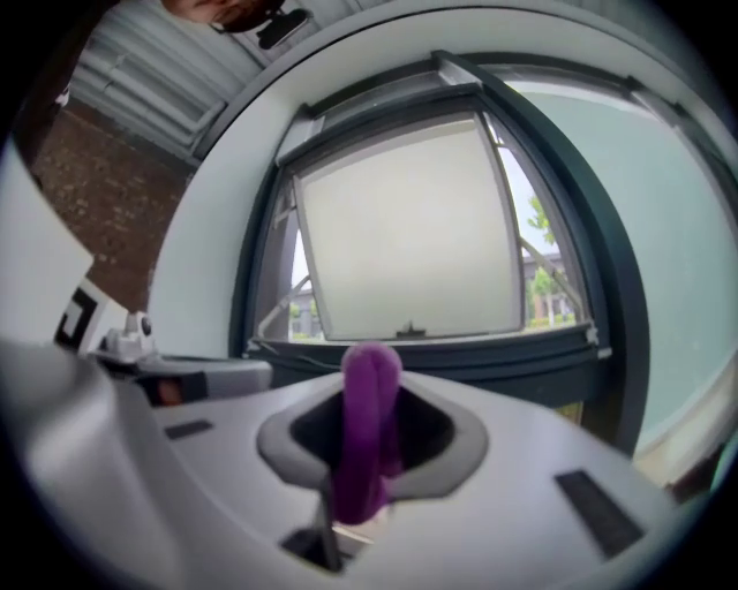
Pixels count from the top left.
| closer to camera (the spot at (250, 304) vs the spot at (456, 345)) | The spot at (456, 345) |
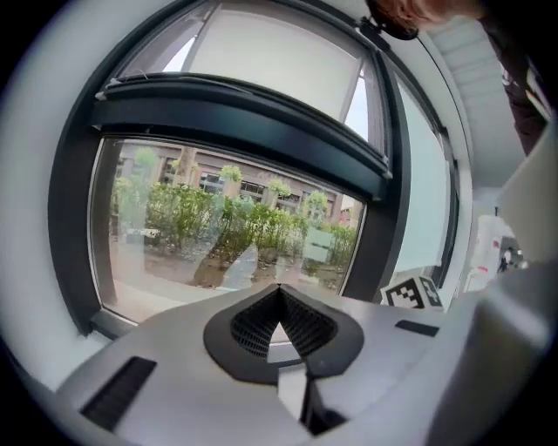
| closer to camera (the spot at (358, 130) vs the spot at (154, 211)) | The spot at (154, 211) |
